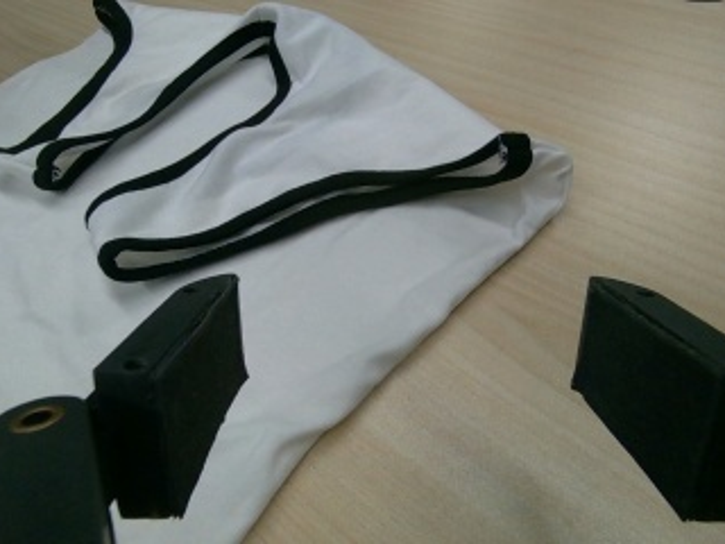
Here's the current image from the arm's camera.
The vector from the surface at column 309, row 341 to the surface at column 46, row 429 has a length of 11.6 centimetres.
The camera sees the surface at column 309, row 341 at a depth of 17.5 centimetres.
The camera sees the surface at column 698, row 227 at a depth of 18.4 centimetres.
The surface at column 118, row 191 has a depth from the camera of 23.3 centimetres.
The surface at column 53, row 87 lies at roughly 31.2 centimetres from the camera.
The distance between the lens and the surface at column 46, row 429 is 6.1 centimetres.
